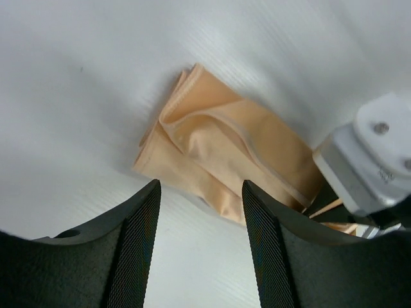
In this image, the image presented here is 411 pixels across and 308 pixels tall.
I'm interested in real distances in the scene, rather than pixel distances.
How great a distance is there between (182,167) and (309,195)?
132 mm

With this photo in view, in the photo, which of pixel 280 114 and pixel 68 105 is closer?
pixel 68 105

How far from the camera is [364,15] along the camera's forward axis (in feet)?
0.84

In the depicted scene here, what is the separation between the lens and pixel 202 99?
20.9 centimetres

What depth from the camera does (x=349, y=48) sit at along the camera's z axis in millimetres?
257

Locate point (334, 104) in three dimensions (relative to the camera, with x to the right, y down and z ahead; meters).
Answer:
(0.136, -0.054, 0.265)

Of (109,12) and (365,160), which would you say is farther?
(109,12)

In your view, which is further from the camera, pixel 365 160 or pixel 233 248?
pixel 233 248

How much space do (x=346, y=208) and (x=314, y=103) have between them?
4.41 inches

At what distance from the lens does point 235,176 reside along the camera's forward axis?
0.740ft

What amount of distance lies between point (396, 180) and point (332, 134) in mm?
33

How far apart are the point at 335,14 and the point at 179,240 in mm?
266

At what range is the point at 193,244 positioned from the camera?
0.24 meters

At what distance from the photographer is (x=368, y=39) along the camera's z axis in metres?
0.26

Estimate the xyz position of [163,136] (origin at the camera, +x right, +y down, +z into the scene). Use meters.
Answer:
(-0.034, -0.016, 0.207)

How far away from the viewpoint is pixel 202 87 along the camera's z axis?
0.21 metres

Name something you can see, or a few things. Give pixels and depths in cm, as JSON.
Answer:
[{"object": "napkin", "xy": [212, 141], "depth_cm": 21.4}]

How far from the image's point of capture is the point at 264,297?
0.10m
